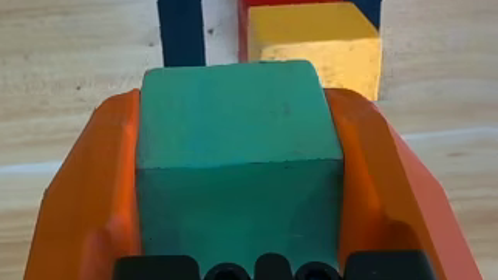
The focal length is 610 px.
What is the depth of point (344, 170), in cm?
11.8
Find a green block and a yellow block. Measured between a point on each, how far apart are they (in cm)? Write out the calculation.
Green block: pixel (237, 149), depth: about 12.0 cm
Yellow block: pixel (330, 36), depth: about 20.1 cm
Offset across the image: about 4.6 cm
Depth offset = 20.1 - 12.0 = 8.1 cm
Straight-line distance = sqrt(offset across the image^2 + depth offset^2) = sqrt(4.6^2 + 8.1^2) = 9.3 cm
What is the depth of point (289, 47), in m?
0.198
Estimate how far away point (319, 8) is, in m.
0.226
